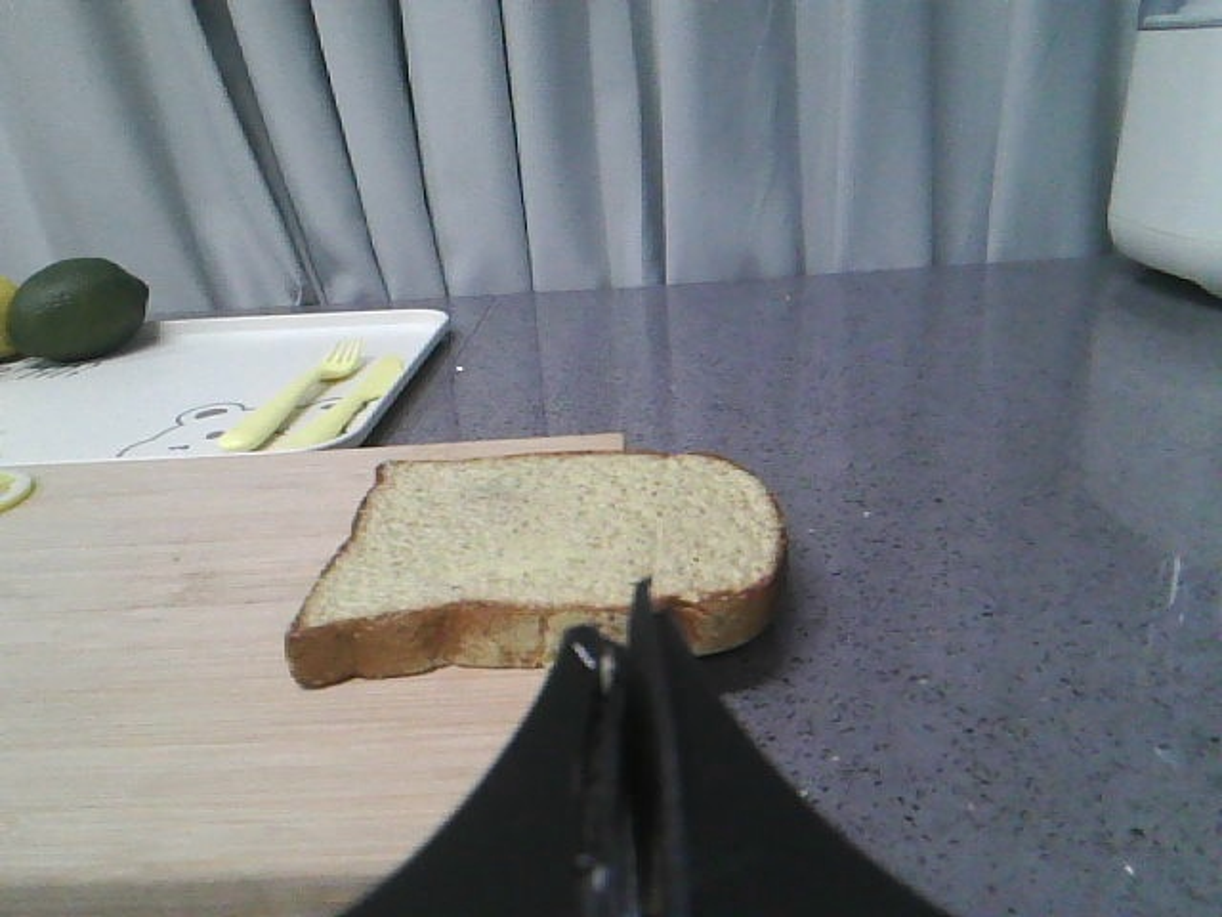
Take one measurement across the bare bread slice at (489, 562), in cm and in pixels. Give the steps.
True size ≈ 14.1 cm
Endpoints: (319, 577), (783, 538)
Size in pixels = √((783 - 319)² + (577 - 538)²) = 466 px
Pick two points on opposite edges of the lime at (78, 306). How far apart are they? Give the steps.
True size ≈ 6.8 cm
Endpoints: (78, 258), (78, 360)
Size in pixels = 360 - 258 = 102 px
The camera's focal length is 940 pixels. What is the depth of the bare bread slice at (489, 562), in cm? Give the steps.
Depth = focal length × true size / size in pixels = 940 × 14.1 / 466 = 28.4 cm
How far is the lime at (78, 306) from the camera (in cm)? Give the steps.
Depth = focal length × true size / size in pixels = 940 × 6.8 / 102 = 62.7 cm
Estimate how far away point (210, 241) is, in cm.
77.8
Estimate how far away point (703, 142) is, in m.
0.716
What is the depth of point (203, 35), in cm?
69.4
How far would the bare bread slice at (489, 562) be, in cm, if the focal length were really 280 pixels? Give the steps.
Depth = focal length × true size / size in pixels = 280 × 14.1 / 466 = 8.5 cm
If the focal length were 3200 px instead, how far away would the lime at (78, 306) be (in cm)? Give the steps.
Depth = focal length × true size / size in pixels = 3200 × 6.8 / 102 = 213.3 cm
